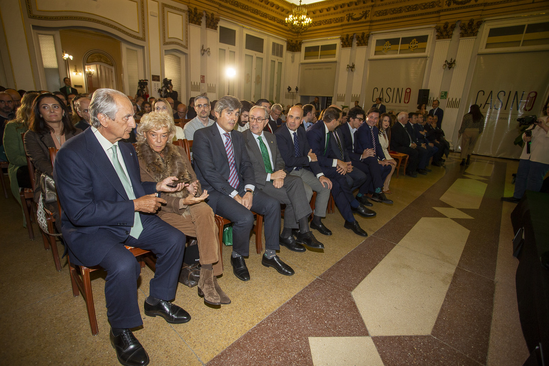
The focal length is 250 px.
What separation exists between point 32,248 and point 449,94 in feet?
38.1

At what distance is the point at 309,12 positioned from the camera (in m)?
12.1

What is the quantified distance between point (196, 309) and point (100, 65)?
15128 millimetres

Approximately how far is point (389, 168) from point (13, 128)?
4766 millimetres

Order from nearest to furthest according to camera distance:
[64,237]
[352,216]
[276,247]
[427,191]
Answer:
[64,237] → [276,247] → [352,216] → [427,191]

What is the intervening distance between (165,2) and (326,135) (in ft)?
26.5

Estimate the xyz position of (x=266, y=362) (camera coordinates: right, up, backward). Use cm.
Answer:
(-4, -101, -142)

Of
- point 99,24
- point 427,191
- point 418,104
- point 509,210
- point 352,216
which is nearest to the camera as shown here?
point 352,216

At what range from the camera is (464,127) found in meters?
7.07

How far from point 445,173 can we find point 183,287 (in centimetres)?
660

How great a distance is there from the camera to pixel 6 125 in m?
2.38

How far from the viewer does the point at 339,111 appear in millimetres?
3305

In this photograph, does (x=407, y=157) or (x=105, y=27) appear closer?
(x=407, y=157)

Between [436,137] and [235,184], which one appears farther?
[436,137]

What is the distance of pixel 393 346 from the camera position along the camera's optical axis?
158 cm

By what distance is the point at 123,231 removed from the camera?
1551 mm

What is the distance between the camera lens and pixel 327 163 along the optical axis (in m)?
3.29

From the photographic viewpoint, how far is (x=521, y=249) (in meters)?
2.61

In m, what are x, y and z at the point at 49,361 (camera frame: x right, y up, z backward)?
(-1.19, -0.94, -1.33)

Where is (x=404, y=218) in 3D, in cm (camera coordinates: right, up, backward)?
(181, -49, -352)

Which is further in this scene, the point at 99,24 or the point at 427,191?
the point at 99,24

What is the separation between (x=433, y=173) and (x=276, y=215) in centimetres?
558

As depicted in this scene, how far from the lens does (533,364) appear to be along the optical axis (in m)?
1.33
